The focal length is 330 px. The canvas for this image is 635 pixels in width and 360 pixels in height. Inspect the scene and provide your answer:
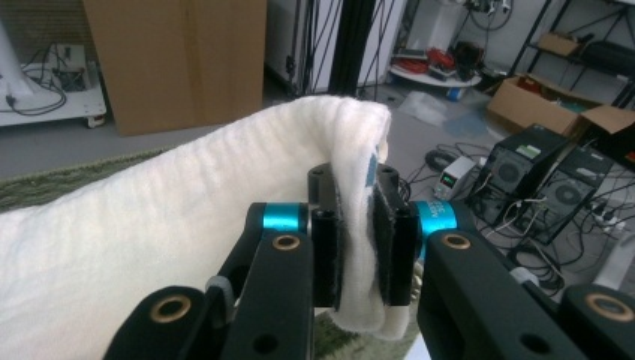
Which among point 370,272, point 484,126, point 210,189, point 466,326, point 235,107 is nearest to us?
point 466,326

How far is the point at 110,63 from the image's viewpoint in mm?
1397

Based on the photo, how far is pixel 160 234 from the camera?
163mm

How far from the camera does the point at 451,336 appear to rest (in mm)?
63

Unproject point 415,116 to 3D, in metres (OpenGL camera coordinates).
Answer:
(0.690, 0.442, -2.281)

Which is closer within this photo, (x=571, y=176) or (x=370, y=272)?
(x=370, y=272)

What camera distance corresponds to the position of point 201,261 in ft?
0.533

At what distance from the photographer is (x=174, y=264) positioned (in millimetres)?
162

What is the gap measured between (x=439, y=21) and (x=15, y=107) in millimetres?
2758

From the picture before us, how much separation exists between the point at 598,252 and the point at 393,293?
189.3 cm

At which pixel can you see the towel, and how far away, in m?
(163,225), 0.164 m

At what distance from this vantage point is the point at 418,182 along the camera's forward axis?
1.677m

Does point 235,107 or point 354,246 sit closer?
point 354,246

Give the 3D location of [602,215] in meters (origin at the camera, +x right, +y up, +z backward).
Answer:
(1.444, -0.181, -1.633)

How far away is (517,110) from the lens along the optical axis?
216.6 centimetres

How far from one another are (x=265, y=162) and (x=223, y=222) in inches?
1.45

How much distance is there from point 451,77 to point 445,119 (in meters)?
0.489

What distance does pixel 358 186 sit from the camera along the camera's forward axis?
0.308 ft
